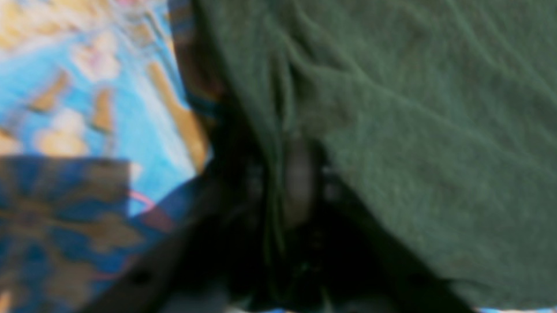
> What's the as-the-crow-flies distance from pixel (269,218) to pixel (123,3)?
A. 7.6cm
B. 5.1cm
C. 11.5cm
A.
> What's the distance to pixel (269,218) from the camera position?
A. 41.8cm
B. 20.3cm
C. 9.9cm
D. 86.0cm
C.
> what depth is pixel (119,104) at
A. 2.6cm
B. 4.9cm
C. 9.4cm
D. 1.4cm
C.
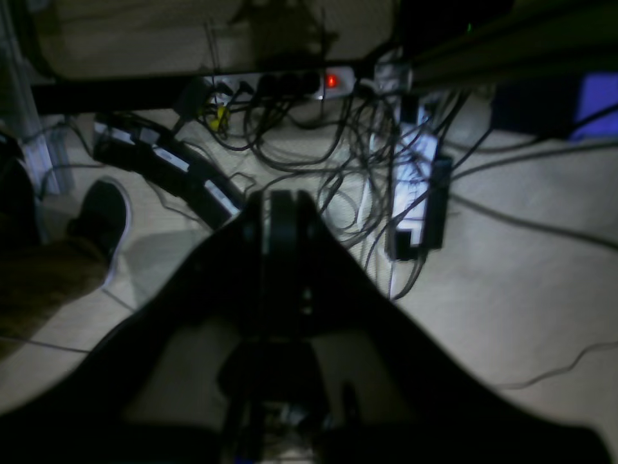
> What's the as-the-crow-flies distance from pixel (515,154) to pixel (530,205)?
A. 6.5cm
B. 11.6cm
A.
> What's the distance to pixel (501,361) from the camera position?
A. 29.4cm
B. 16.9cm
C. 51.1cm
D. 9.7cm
C.
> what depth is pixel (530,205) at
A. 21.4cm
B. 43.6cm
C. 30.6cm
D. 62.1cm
B.
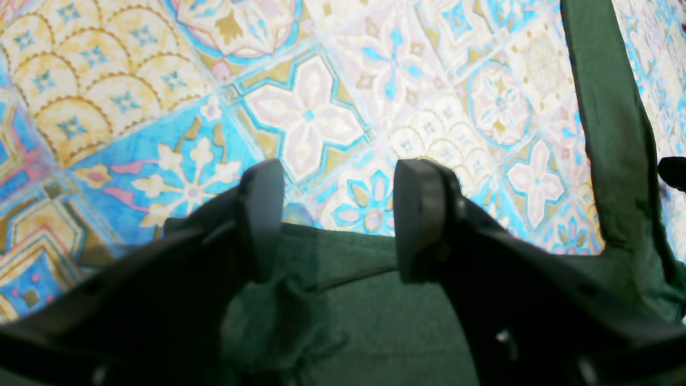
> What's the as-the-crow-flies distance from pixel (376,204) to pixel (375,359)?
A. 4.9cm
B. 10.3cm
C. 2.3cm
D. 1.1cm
B.
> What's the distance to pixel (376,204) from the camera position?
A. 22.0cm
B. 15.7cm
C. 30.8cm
A.
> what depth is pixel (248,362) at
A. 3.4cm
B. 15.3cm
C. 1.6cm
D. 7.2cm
B.
